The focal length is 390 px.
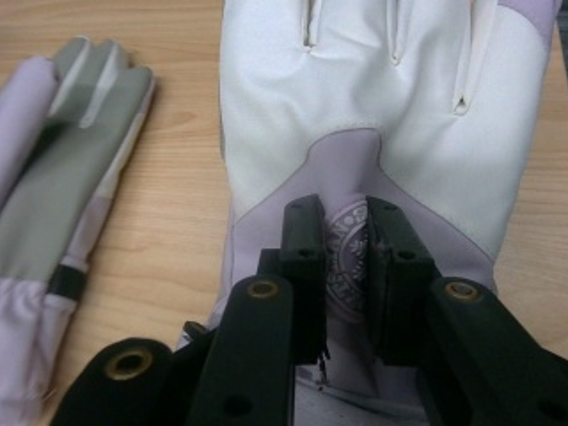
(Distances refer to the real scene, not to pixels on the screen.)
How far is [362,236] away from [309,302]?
0.084 ft

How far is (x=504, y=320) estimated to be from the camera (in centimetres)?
6.0

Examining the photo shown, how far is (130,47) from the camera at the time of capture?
0.997ft

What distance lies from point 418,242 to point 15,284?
7.56 inches

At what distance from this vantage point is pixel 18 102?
208 millimetres

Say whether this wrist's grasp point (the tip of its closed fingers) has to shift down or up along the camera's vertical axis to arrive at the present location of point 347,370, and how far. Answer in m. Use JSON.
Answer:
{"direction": "down", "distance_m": 0.032}

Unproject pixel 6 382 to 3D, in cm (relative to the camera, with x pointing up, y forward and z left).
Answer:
(-7.2, 16.7, 11.7)

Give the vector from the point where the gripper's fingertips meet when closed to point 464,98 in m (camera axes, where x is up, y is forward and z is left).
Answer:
(0.050, 0.032, -0.055)

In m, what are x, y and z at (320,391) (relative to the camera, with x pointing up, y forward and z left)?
(-0.044, 0.094, -0.009)

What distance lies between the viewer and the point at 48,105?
21.4 cm

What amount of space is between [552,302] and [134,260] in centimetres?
20.8

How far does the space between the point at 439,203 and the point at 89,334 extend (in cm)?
18.0

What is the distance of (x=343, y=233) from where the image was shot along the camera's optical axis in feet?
0.317

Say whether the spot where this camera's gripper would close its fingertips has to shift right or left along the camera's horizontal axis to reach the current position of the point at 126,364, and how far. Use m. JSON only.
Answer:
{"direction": "left", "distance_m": 0.038}

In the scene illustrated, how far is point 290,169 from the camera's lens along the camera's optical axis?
0.136 m

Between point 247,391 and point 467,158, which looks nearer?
point 247,391

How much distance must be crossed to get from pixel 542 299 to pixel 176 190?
0.197 meters

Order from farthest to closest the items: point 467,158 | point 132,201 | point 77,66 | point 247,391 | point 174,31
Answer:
point 174,31
point 77,66
point 132,201
point 467,158
point 247,391

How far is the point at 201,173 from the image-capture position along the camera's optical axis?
0.234 meters

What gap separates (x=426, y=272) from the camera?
0.073 metres

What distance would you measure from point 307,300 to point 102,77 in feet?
0.809

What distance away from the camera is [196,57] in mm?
283

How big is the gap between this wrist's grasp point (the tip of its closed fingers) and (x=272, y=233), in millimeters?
26

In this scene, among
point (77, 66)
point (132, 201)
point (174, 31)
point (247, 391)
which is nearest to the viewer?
point (247, 391)

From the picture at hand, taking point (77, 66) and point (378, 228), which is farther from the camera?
point (77, 66)

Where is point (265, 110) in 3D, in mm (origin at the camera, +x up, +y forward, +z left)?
(38, 143, 7)
